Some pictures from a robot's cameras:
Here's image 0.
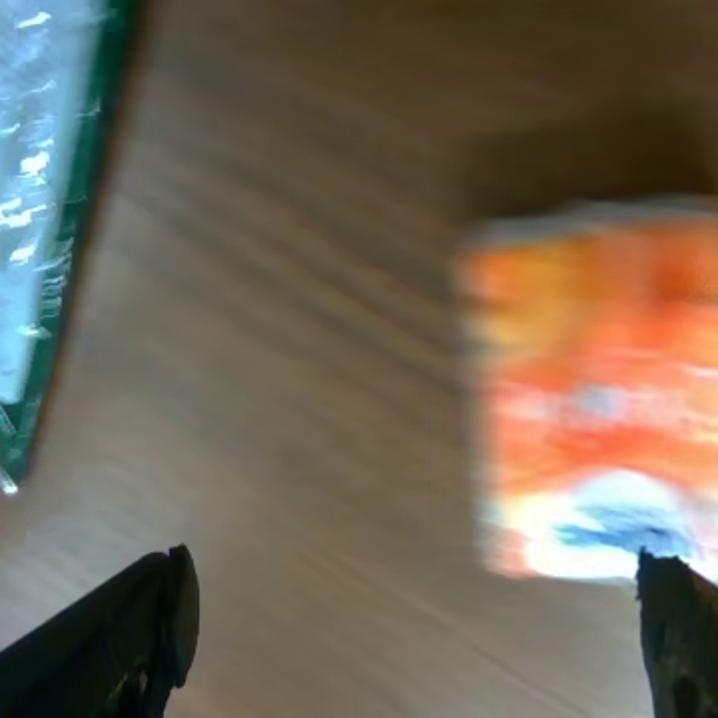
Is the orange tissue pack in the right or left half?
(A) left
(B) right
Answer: B
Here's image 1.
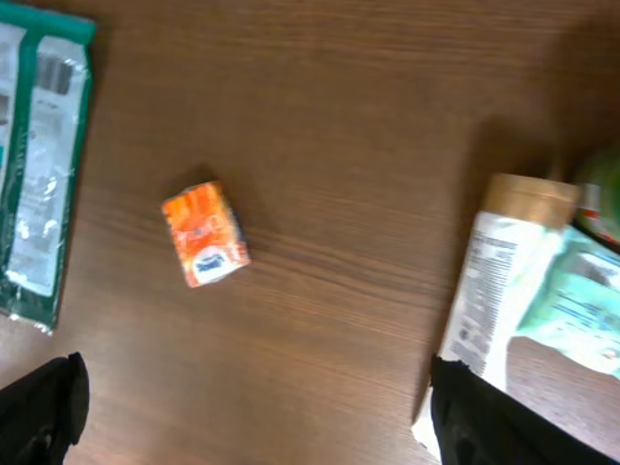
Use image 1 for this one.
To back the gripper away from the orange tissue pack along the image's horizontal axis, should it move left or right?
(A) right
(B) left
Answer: A
